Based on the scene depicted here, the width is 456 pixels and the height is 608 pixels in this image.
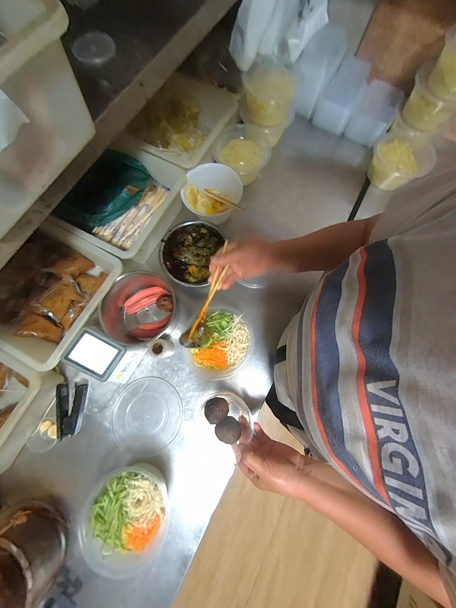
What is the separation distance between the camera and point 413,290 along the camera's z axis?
0.663ft

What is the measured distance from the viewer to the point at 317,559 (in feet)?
4.241

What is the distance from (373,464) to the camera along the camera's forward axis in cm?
19.5

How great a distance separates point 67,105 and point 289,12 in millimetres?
732

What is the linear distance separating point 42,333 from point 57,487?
0.354 meters

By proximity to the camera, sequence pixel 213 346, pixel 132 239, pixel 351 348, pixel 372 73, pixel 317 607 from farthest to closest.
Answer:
pixel 317 607
pixel 372 73
pixel 132 239
pixel 213 346
pixel 351 348

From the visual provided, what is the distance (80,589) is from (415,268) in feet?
2.669

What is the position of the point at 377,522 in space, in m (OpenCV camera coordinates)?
(0.203, 0.297, 0.269)

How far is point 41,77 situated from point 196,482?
0.711 metres

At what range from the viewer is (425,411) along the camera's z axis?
165 millimetres

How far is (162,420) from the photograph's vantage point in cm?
47.6

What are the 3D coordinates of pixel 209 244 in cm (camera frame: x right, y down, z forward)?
(-5.0, -16.3, 54.2)

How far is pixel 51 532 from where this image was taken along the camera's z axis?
0.399 metres

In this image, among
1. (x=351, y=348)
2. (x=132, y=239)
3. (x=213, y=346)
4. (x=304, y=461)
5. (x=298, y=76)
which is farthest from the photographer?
(x=298, y=76)

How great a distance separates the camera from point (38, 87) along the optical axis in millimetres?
216

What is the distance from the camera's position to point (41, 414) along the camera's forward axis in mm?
451

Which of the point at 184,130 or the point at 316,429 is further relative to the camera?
the point at 184,130

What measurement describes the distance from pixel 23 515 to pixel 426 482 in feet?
2.231

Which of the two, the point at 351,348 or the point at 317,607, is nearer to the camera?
the point at 351,348

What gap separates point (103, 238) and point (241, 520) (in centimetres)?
162.5

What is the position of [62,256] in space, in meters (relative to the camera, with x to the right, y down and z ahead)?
(-0.434, -0.124, 0.521)

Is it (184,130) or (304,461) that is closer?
(304,461)

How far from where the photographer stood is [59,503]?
449 mm
